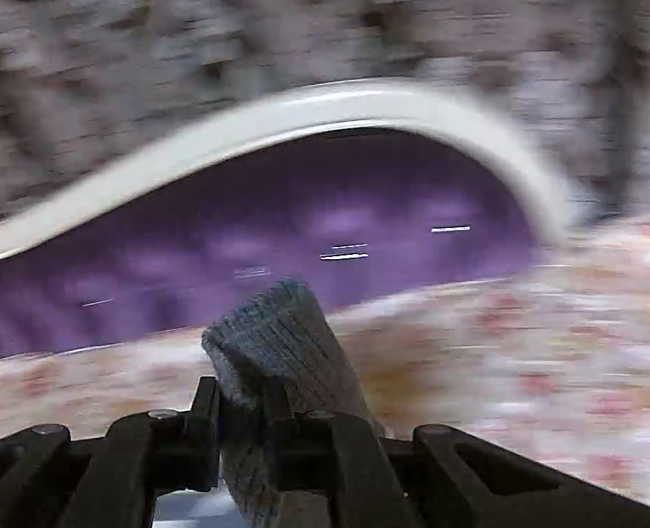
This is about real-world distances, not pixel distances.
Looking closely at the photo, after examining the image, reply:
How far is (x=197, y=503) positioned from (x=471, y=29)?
0.436 metres

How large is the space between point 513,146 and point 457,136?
0.060 meters

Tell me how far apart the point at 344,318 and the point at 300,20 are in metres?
0.271

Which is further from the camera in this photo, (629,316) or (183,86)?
(183,86)

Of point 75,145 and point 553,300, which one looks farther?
point 75,145

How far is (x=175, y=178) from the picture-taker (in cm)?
48.6

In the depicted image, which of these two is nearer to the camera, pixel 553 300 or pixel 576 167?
pixel 553 300

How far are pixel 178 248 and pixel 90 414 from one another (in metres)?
0.184

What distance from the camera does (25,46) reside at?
417mm

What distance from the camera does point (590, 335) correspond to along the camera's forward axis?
15.02 inches

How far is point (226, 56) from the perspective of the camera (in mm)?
451

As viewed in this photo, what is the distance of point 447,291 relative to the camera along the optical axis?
0.480 m

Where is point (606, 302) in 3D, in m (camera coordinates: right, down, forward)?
(0.239, 0.031, 0.401)

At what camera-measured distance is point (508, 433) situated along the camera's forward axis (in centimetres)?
33.6

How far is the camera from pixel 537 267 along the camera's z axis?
47.2 centimetres

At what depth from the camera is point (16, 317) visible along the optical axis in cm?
55.7

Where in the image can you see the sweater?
(277, 344)

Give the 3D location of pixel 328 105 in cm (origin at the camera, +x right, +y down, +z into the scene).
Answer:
(0.6, -14.0, 45.4)
